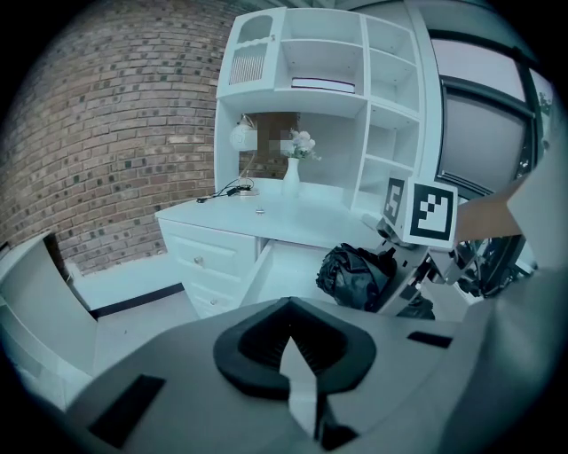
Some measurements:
Q1. If you stretched a string from the drawer at pixel [284, 265] straight to the umbrella at pixel [355, 275], how long would it be in meters?
A1. Approximately 0.266 m.

Q2. Find the distance between the drawer at pixel [284, 265] and the camera. [meters]
A2. Approximately 0.386 m.

Q3. Out of the spot at pixel [358, 226] and the umbrella at pixel [355, 275], which one is the farther away?
A3. The spot at pixel [358, 226].

Q4. Where along the depth axis is the spot at pixel [215, 193], counting from the camera in meters?
A4. Approximately 0.660 m.

Q5. how about the spot at pixel [248, 126], is it farther than 0.3 m from the camera
A5. Yes.

Q6. What distance separates the spot at pixel [288, 227] from the camera in meters?
A6. Approximately 0.340 m.

Q7. Is the spot at pixel [344, 230] out past 0.8 m from the camera?
A7. No.

